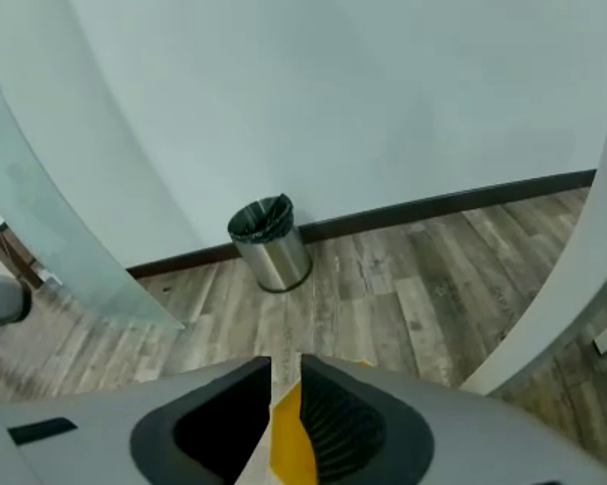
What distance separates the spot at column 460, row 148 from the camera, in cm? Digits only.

74.6

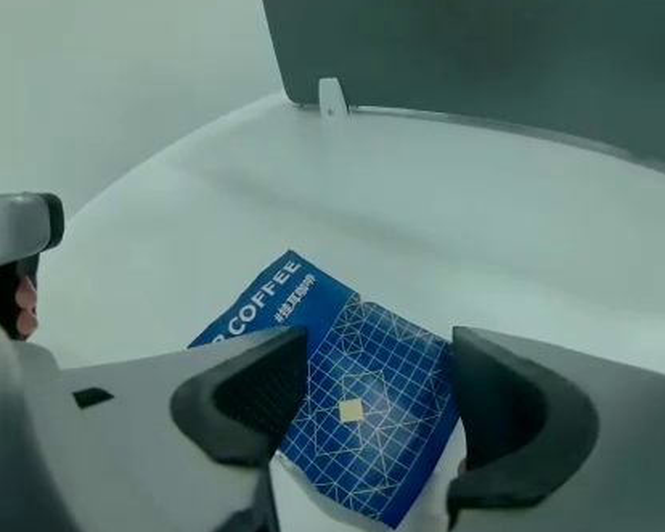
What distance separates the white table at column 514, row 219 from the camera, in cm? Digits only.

13.6

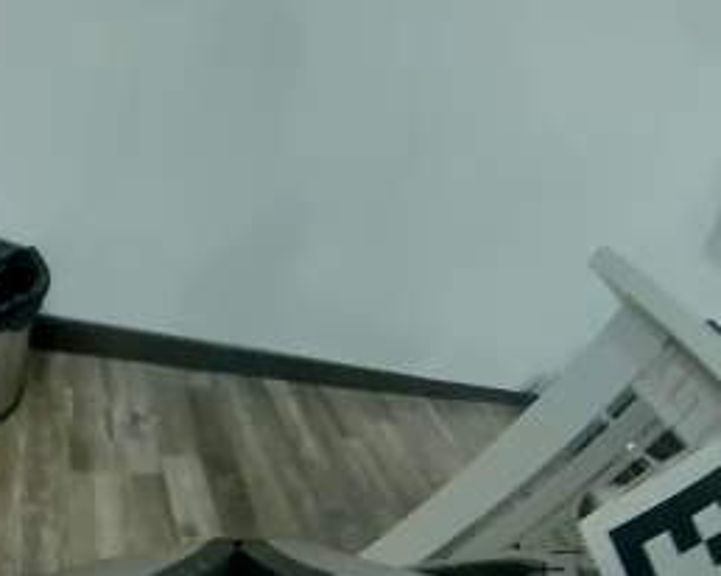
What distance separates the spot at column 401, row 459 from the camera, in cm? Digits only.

136.5

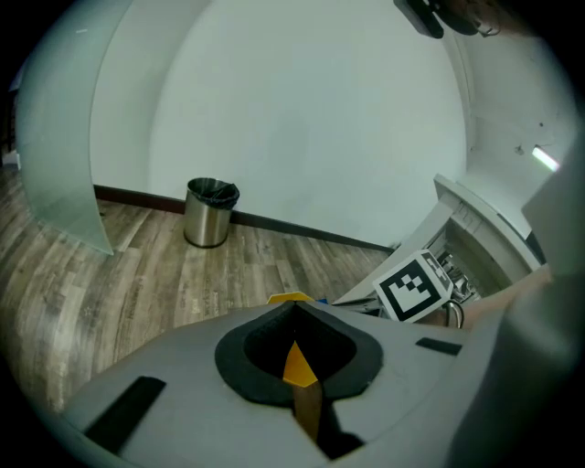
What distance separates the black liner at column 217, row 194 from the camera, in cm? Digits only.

66.4

